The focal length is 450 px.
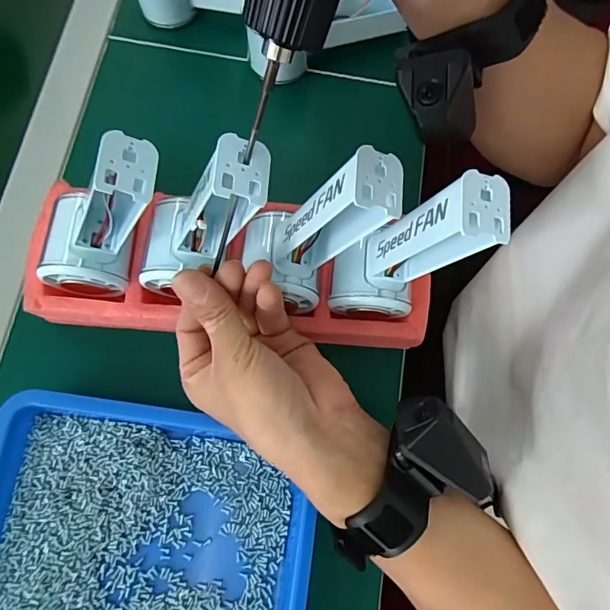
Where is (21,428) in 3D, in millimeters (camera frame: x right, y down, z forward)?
(-197, 86, 310)

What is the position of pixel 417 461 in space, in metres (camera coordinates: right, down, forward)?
(0.061, 0.085, 0.243)

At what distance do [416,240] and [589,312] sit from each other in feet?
0.328

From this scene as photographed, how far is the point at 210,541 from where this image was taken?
0.998 ft

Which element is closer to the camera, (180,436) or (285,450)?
(285,450)

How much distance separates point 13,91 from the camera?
3.214 ft

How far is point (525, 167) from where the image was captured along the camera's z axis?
1.082 feet

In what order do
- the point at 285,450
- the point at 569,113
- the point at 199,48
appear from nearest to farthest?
the point at 285,450
the point at 569,113
the point at 199,48

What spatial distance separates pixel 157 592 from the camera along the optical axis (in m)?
0.293

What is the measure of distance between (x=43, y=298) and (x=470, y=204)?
0.271 m

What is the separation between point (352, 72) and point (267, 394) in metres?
0.315

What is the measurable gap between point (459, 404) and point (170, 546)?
0.783 ft

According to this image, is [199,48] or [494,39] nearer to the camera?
[494,39]

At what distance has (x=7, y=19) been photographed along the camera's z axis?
2.932ft

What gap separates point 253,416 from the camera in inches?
9.27

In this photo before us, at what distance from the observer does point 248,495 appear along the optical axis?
1.024 ft

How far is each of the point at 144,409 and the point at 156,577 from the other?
110mm

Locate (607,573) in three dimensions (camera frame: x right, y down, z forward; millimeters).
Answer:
(139, 123, 206)

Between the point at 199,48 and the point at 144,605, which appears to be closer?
the point at 144,605

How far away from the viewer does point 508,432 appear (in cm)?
30.7

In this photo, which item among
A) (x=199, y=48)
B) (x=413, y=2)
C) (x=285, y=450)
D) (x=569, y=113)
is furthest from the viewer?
(x=199, y=48)

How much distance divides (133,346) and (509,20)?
1.096ft

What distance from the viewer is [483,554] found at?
0.261 metres
